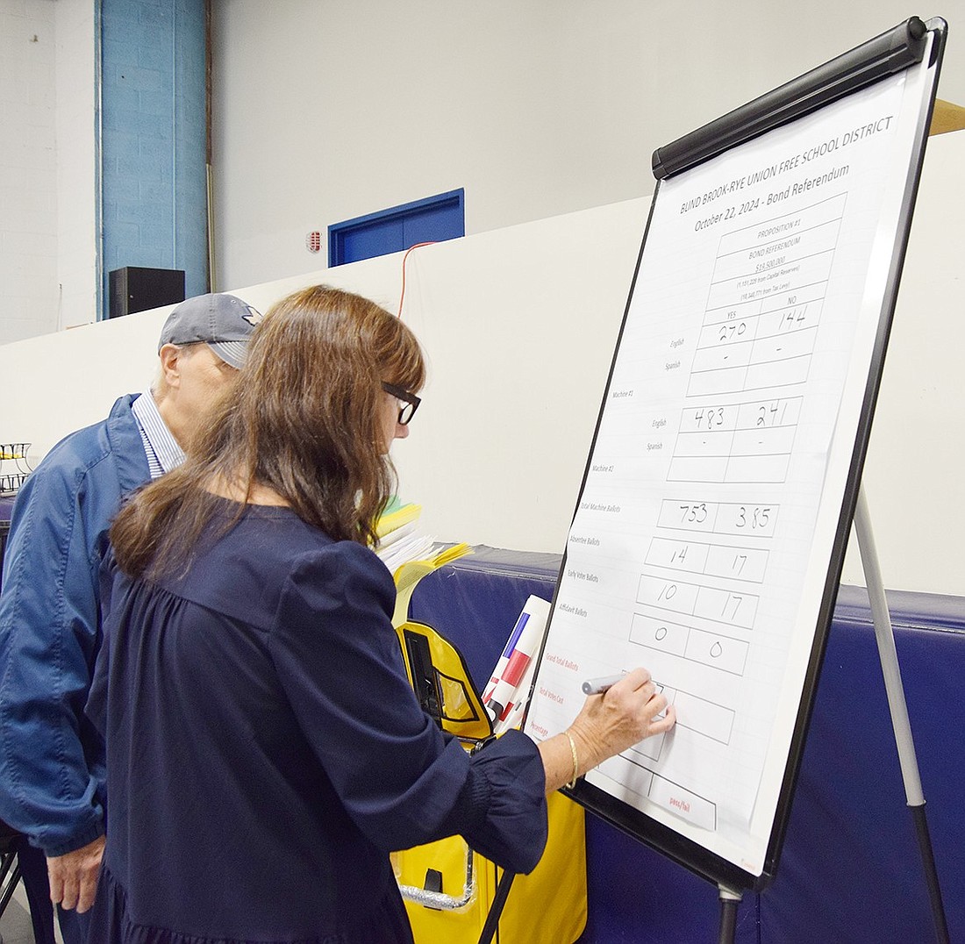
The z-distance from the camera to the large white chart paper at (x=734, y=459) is 1.73 metres.
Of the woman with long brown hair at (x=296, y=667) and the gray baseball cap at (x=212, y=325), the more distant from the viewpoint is the gray baseball cap.
